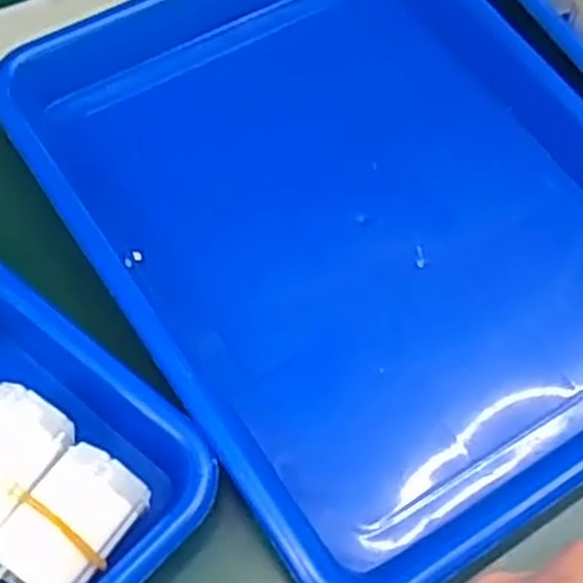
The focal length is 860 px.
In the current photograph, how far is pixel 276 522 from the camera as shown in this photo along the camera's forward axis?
33.4 centimetres

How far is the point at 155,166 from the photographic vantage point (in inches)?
17.78

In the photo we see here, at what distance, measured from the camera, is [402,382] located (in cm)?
39.4

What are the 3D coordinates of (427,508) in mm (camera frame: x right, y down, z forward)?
(58, 94, 360)

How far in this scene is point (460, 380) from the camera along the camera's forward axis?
1.292 ft

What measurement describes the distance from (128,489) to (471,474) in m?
0.146

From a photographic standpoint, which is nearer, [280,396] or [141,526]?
[141,526]

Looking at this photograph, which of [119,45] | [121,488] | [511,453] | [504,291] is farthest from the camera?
[119,45]

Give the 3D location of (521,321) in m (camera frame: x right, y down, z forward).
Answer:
(0.110, 0.015, 0.406)

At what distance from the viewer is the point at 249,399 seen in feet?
1.250

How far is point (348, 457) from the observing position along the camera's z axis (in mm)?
377

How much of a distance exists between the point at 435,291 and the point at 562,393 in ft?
0.257

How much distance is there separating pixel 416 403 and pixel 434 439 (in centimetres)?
1.9

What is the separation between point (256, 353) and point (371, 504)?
0.088 meters

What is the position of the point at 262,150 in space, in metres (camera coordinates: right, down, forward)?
(-0.014, -0.072, 0.461)

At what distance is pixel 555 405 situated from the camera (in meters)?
0.379

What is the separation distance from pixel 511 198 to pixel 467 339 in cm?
7.9

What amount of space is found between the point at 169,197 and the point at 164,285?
0.051 m

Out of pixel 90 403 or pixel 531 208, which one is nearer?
pixel 90 403

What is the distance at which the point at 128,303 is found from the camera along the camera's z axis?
386mm

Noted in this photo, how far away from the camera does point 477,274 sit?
0.418 m

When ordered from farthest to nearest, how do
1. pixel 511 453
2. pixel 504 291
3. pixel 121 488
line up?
pixel 504 291
pixel 511 453
pixel 121 488

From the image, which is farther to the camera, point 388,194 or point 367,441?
point 388,194
